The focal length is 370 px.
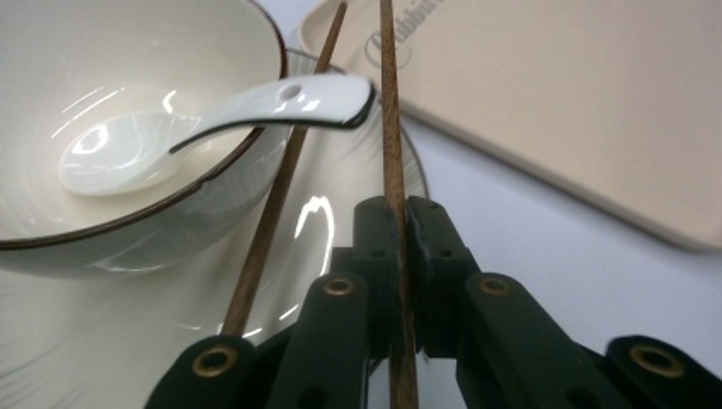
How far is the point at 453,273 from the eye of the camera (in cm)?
7.7

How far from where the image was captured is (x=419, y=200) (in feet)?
0.359

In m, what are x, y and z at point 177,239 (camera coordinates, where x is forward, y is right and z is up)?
(0.099, -0.049, -0.010)

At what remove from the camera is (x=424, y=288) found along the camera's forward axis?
0.079 metres

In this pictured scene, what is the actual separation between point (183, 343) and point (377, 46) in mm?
196

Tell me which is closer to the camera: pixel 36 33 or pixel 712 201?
pixel 36 33

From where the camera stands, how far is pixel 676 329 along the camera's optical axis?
158mm

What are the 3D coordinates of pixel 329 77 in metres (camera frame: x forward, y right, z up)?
(0.092, -0.007, 0.031)

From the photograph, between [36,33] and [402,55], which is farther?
[402,55]

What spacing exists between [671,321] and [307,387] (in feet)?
0.599

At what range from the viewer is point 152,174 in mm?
139

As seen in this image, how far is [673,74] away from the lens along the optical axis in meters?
0.248

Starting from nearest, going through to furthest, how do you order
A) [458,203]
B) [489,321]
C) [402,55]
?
[489,321] → [458,203] → [402,55]

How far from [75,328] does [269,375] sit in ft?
0.364

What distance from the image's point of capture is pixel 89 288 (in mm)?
139

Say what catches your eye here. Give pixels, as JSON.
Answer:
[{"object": "bowl", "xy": [128, 205]}]

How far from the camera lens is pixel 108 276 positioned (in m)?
0.105

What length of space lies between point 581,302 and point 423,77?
0.147 meters
